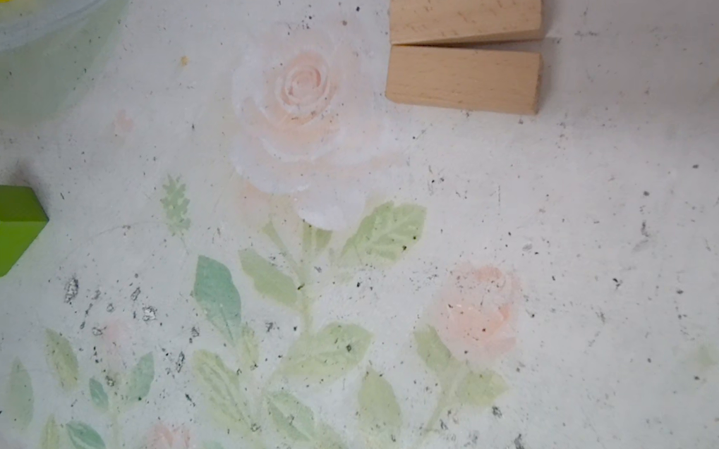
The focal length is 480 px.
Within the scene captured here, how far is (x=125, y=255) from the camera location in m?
0.344

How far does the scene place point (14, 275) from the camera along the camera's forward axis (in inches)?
15.55

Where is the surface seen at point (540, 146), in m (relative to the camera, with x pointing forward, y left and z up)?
(0.215, -0.088, 0.035)

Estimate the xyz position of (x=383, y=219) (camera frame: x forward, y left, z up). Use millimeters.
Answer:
(256, -15, 2)

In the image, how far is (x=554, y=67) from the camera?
21.1 centimetres

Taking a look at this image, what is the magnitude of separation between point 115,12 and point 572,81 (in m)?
0.296

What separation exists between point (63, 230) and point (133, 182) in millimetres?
70

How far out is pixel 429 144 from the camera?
0.242 m

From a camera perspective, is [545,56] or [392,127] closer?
[545,56]

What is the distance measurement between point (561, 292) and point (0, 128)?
40.8 cm

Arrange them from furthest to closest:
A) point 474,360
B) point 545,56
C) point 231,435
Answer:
point 231,435, point 474,360, point 545,56

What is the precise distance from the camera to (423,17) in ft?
0.744

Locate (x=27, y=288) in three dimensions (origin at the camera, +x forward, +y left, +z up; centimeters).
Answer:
(38.9, 22.8, -4.2)

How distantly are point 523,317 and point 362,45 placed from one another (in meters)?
0.159

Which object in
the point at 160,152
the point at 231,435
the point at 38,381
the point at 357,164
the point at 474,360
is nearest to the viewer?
the point at 474,360

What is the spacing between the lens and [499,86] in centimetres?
21.0

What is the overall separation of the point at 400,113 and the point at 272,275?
0.380 feet

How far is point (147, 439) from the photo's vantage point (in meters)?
0.338

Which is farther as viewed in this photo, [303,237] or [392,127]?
[303,237]

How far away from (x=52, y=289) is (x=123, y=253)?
0.230 ft

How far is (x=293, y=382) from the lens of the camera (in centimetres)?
28.5

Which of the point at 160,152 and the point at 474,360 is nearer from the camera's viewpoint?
the point at 474,360

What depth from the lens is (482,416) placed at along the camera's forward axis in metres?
0.232
